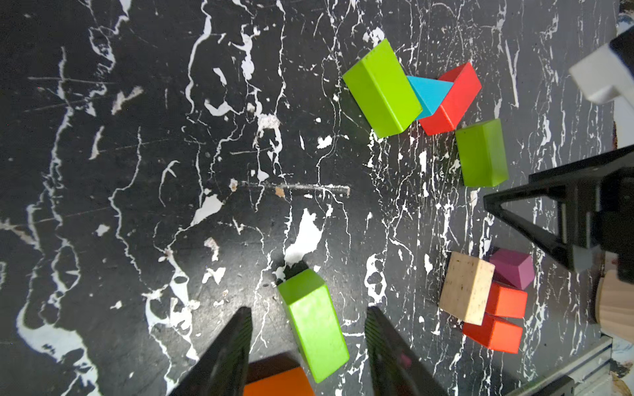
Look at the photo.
Prompt: Quick check: the teal triangle at (430, 89) or the orange block at (498, 334), which is closer to the claw?
Options: the orange block | the teal triangle
Response: the teal triangle

Prompt: Advance the TCP 21 centimetres along its approach direction: would it remain short of the red block at (437, 124)?
Options: No | Yes
Response: No

Prompt: I'm trying to aim at the red block at (437, 124) — tell me the sideways and up/down shift.
Options: 12 centimetres to the right and 5 centimetres down | 12 centimetres to the left and 5 centimetres up | 12 centimetres to the right and 5 centimetres up | 12 centimetres to the left and 5 centimetres down
Response: 12 centimetres to the right and 5 centimetres up

Prompt: Please give the three-axis offset from the jaws to the green block at (377, 83).
Options: 5 centimetres to the right, 8 centimetres up and 11 centimetres forward | 5 centimetres to the left, 8 centimetres up and 11 centimetres forward | 5 centimetres to the left, 8 centimetres down and 11 centimetres forward | 5 centimetres to the right, 8 centimetres down and 11 centimetres forward
Response: 5 centimetres to the right, 8 centimetres up and 11 centimetres forward

